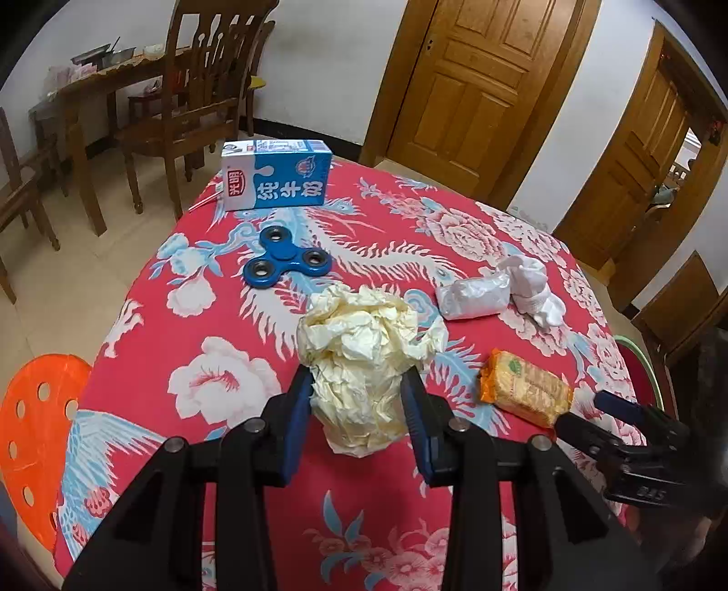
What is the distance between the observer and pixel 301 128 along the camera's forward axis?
163.1 centimetres

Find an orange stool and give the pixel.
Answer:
(32, 418)

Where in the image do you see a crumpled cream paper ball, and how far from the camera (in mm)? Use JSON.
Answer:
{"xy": [364, 336], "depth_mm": 103}

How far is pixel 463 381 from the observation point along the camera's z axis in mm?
191

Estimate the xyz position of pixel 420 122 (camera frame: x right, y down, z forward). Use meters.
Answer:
(0.397, -1.201, 1.572)

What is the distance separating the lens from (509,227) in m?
0.38

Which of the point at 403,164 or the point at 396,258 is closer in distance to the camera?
the point at 396,258

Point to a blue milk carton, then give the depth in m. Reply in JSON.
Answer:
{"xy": [277, 175], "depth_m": 0.244}

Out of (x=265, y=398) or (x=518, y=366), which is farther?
(x=518, y=366)

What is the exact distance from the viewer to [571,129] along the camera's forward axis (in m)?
0.99

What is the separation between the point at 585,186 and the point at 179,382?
191.7cm

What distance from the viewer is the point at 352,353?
0.10 m

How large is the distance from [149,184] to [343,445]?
1.71 m

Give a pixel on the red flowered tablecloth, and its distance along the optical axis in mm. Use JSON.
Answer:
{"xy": [181, 318], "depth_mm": 169}

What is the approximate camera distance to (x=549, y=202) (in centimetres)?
134.5

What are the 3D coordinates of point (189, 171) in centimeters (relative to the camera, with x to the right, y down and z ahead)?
(-92.5, -70.2, 118.8)

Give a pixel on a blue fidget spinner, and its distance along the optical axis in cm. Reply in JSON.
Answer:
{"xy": [285, 263], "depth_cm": 21.3}

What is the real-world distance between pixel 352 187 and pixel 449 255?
0.486 feet

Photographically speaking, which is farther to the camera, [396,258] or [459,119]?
[459,119]

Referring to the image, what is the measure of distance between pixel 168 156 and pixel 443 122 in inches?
63.07

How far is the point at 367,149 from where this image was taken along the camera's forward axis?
5.275 ft

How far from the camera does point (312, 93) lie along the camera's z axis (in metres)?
1.43
